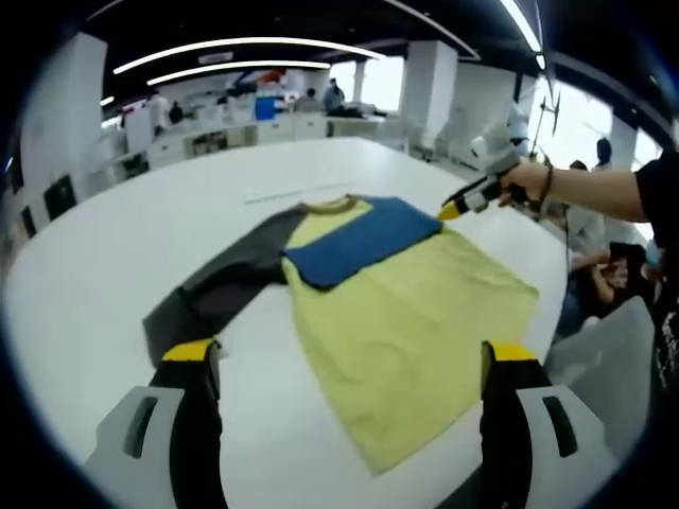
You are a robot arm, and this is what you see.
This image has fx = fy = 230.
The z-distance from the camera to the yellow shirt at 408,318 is 24.9 centimeters.
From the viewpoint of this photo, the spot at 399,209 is 46.3 centimeters away.
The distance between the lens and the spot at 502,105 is 293.1 centimeters.
